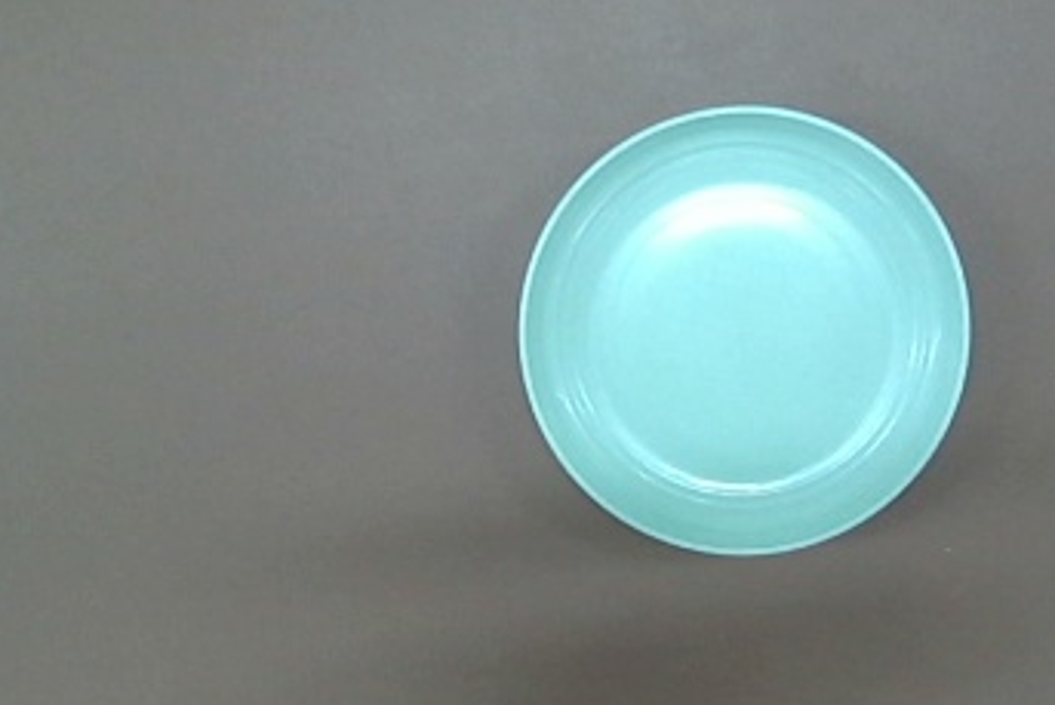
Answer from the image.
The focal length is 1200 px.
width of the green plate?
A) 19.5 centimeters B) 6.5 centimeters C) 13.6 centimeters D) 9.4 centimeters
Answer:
A) 19.5 centimeters
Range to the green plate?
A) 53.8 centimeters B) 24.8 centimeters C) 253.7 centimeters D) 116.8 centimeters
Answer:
A) 53.8 centimeters
